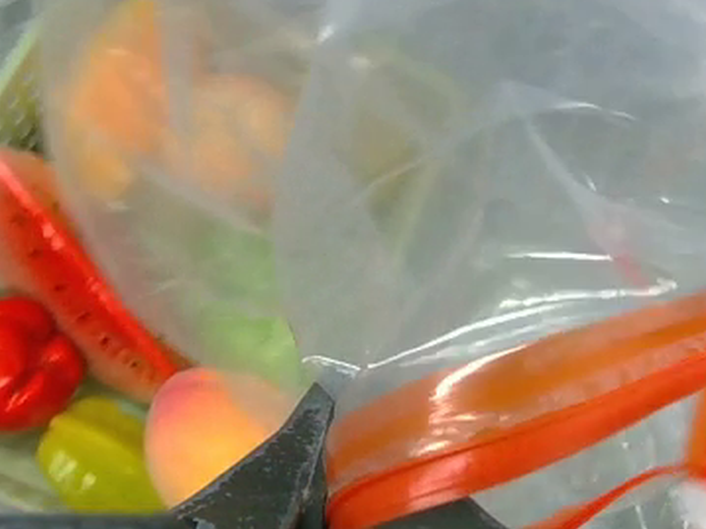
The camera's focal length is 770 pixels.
How far is the spot at pixel (233, 388) from where the picture was taken in centimeters? Answer: 33.8
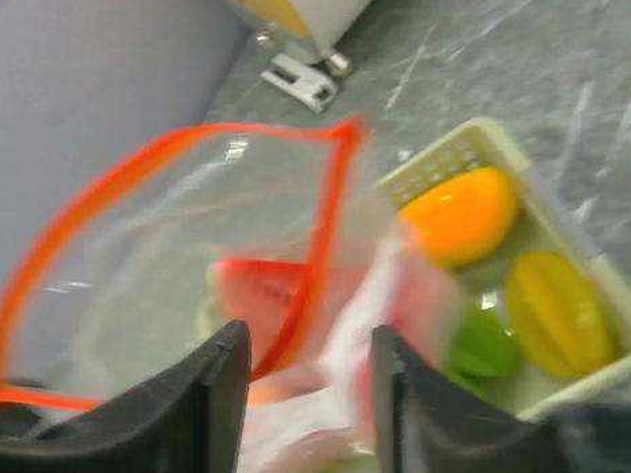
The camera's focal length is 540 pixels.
How far is the spot at pixel (555, 65) from where the picture was taken in centimeters? Answer: 47.8
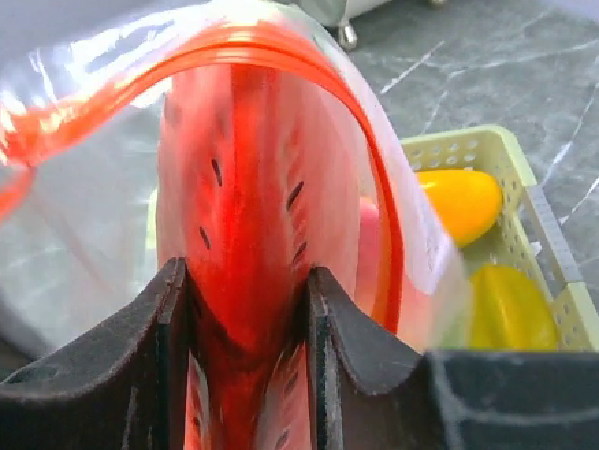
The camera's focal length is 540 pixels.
How far is the spot at pixel (564, 140) from where the picture was taken in centimeters? Answer: 51.2
